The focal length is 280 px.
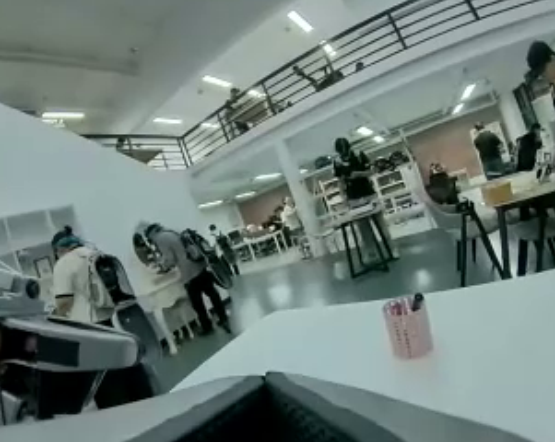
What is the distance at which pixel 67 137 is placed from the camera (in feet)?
8.820

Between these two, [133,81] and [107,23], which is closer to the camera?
[107,23]

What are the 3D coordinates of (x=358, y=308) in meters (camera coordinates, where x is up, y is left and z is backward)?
(-0.257, -0.241, -0.783)

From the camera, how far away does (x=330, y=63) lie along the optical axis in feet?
15.489

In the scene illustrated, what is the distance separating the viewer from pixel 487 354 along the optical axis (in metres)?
0.386

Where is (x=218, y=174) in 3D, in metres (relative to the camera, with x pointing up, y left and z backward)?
(1.019, 1.265, -5.878)

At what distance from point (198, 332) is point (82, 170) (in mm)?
2391

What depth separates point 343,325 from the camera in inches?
28.24

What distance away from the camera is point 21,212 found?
6.577 ft

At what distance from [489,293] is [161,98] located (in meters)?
8.092

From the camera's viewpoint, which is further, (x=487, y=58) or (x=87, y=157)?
(x=487, y=58)

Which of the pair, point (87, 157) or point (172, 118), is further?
point (172, 118)

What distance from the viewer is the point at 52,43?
4076 mm

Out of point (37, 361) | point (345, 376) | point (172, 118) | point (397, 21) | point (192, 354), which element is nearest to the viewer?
point (37, 361)

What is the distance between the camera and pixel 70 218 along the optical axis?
8.058ft

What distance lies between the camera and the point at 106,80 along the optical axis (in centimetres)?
578.2

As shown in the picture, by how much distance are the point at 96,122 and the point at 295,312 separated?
347.31 inches

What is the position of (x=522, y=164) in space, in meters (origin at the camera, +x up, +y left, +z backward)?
(0.701, -2.909, -2.690)

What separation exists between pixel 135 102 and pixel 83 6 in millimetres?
3296

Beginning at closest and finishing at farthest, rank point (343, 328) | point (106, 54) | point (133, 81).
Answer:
1. point (343, 328)
2. point (106, 54)
3. point (133, 81)

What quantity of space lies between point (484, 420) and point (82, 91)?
837.7cm

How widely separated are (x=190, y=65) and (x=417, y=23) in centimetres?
486.9

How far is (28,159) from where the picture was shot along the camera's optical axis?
219.8cm
